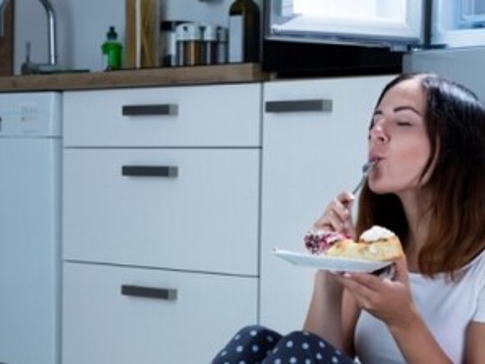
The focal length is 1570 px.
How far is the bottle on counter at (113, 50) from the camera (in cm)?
437.1
